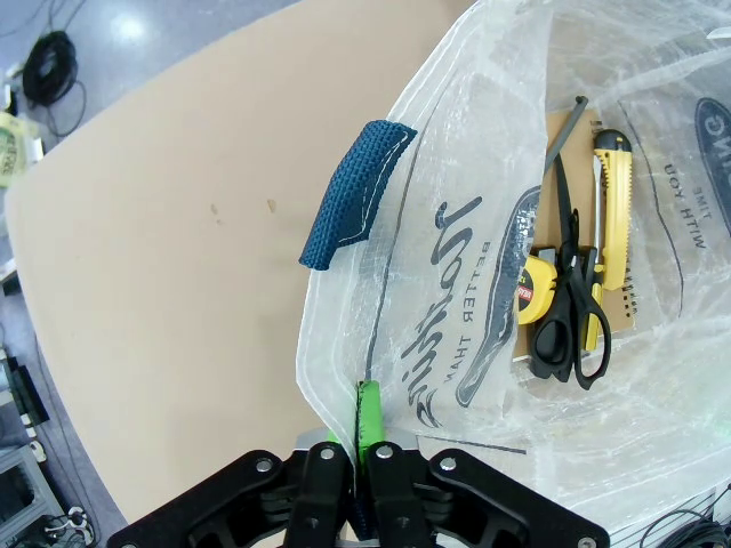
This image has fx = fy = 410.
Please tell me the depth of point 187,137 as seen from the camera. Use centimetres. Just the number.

36.2

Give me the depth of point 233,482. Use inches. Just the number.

3.4

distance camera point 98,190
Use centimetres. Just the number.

37.1

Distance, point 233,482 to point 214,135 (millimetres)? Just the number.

349

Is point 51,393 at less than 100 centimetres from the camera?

no

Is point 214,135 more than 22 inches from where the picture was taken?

no

